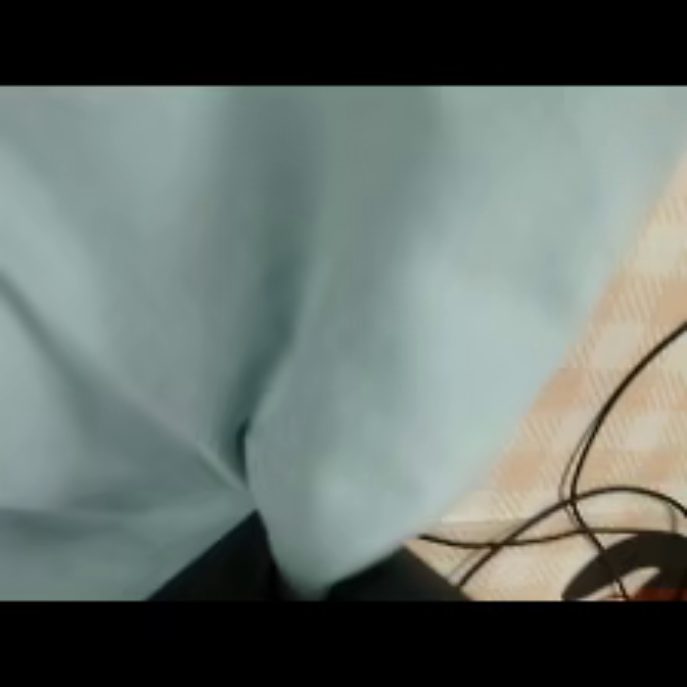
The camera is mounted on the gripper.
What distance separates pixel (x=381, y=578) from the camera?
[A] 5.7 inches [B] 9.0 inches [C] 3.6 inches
A
